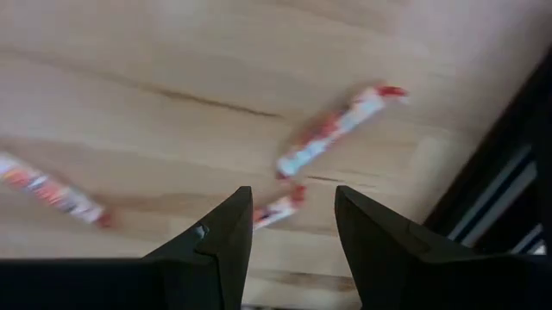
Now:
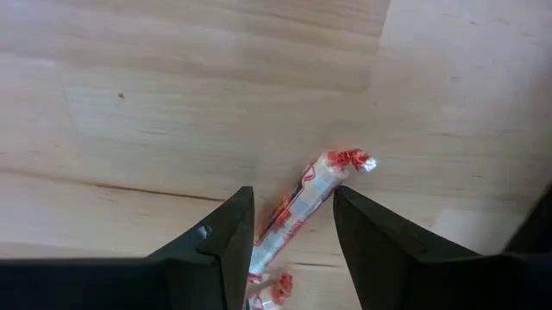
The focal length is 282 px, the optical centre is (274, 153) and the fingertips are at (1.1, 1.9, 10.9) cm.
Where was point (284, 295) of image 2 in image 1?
[299, 202]
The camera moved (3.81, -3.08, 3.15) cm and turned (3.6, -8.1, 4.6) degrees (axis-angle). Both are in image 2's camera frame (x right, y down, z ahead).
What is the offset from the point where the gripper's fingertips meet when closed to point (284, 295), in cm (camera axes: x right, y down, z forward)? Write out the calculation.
Same point in image 1: (299, 202)
Lens distortion: small
Without the rotation = (299, 202) rotated by (-3.6, 8.1, -4.6) degrees = (345, 218)
Parallax in y = 218 − 295 = -77 px
Pixels from centre = 218 − 153 = 65 px
Depth = (focal length × move down − pixels from centre × move ahead) / parallax = (282 × (-3.08) − 65 × 3.15) / (-77) = (-868.56 − 204.75) / (-77) = -1073.31 / (-77) = 13.9 cm
Right of the camera = (x − centre x) × depth / focal length = (284 − 274) × 13.9 / 282 = 0.5 cm
Down from the camera = (y − centre y) × depth / focal length = (295 − 153) × 13.9 / 282 = 7.0 cm
Offset = (right, down, depth) − fingertips = (0.5, 7.0, 13.9) − (1.1, 1.9, 10.9) = (-0.6, 5.1, 3.0) cm
Is that point where the fingertips would close? no
